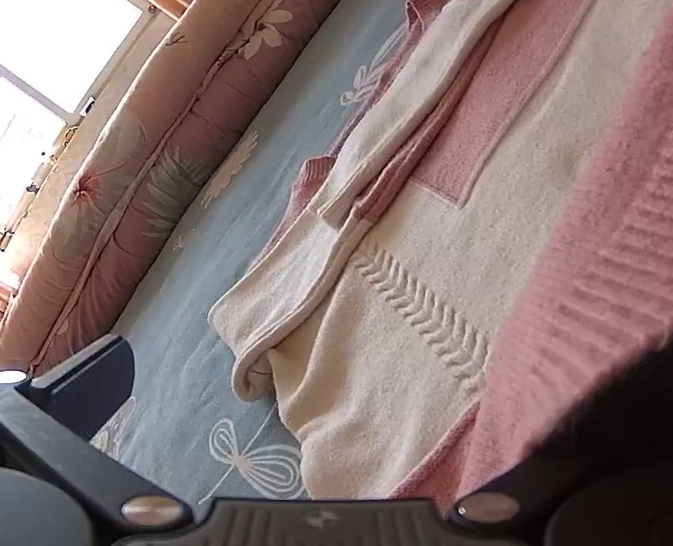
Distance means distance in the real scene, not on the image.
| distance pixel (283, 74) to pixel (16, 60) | 206 centimeters |
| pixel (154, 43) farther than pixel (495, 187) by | 214 centimeters |
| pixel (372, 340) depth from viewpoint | 30 centimeters |
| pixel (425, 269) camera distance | 30 centimeters |
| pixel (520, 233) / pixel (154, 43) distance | 258 centimeters |
